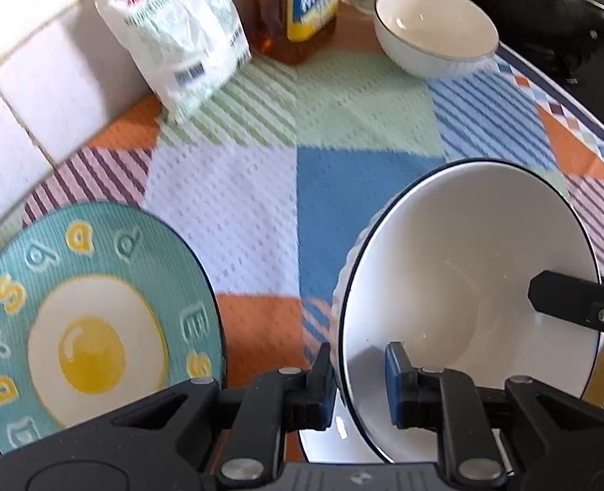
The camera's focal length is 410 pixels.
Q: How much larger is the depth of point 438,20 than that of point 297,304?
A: 6.9 cm
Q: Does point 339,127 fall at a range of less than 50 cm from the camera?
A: Yes
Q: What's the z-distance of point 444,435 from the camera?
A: 6.8 cm
